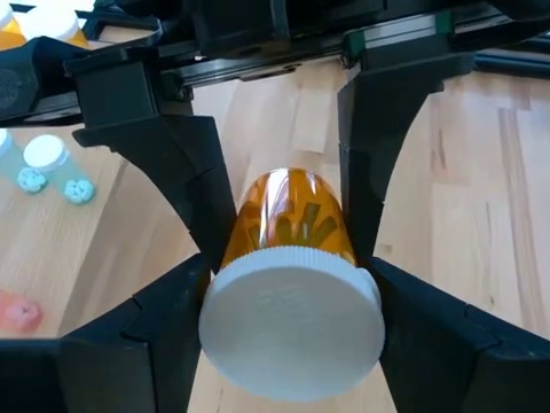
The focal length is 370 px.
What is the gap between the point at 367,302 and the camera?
0.097m

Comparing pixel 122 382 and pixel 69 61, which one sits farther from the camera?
pixel 69 61

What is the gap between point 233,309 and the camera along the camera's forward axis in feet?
0.331

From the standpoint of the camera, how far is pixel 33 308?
24.9 centimetres

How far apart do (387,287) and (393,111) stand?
51mm

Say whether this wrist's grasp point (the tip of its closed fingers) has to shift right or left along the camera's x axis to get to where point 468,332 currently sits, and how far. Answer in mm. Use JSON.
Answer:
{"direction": "right", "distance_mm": 29}

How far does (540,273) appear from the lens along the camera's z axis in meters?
0.441

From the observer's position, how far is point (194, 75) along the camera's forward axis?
12.8 centimetres

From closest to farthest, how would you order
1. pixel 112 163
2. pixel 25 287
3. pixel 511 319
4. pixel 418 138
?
pixel 25 287
pixel 112 163
pixel 511 319
pixel 418 138

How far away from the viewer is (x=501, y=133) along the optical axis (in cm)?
54.1

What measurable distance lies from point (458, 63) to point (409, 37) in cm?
1.6

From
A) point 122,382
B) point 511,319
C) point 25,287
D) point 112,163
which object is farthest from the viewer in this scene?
point 511,319

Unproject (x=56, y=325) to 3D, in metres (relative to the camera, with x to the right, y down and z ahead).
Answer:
(-0.160, 0.087, 0.261)

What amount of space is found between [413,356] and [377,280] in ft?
0.067

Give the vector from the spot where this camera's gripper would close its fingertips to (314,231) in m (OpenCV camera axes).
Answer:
(0.008, -0.012, 0.011)

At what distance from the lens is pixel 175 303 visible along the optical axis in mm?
74

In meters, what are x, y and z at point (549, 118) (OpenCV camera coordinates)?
(0.399, -0.128, 0.558)

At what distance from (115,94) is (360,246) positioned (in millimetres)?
89

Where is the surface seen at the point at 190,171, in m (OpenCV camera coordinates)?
(-0.027, -0.011, 0.119)

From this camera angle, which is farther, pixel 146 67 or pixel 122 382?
pixel 146 67

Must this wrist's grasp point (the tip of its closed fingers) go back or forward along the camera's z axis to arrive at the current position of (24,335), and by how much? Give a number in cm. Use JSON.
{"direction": "forward", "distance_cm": 14.7}

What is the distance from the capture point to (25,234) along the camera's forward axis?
29.3 cm

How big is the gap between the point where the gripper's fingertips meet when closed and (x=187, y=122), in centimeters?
6.1

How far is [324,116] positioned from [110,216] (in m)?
0.349

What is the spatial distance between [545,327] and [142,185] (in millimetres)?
500

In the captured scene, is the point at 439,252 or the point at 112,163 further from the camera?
the point at 439,252

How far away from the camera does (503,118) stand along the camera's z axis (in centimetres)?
55.6
